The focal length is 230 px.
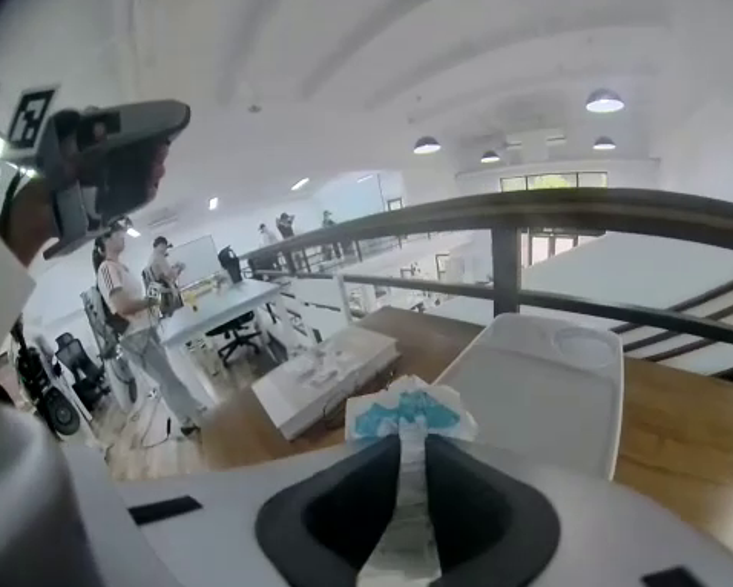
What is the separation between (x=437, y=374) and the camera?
1.304 feet

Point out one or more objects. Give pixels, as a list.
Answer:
- thin white packet (408,409)

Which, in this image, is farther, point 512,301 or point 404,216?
point 404,216

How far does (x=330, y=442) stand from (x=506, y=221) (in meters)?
0.53

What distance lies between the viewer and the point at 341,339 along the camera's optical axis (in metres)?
0.57

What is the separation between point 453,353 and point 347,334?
0.27 m

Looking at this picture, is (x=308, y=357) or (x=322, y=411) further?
(x=308, y=357)

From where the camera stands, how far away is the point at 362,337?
0.55 meters

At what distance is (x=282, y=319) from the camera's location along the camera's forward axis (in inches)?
65.66

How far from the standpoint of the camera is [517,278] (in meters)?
0.47

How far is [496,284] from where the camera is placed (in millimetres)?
503

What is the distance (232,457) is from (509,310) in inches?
25.96

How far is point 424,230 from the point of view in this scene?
24.19 inches

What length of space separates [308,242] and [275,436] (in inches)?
37.94

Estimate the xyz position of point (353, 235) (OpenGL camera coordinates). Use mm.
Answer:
(-52, 219, -880)

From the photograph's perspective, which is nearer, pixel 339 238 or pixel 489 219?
pixel 489 219

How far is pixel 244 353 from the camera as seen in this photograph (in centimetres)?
271.1

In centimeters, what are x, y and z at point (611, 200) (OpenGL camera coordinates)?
(39.1, 17.5, -24.5)
